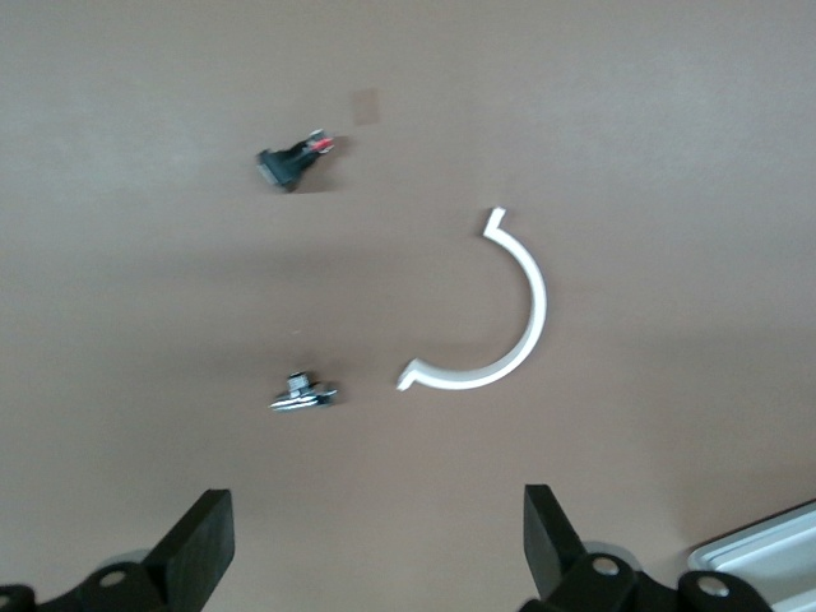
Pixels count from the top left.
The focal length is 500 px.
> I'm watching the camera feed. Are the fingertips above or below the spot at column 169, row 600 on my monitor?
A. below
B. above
B. above
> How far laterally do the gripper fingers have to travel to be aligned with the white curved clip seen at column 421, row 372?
2 centimeters right.
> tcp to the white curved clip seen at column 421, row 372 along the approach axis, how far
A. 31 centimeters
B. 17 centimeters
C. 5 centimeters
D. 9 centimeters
A. 31 centimeters
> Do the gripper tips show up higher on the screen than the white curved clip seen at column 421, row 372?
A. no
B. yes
A. no
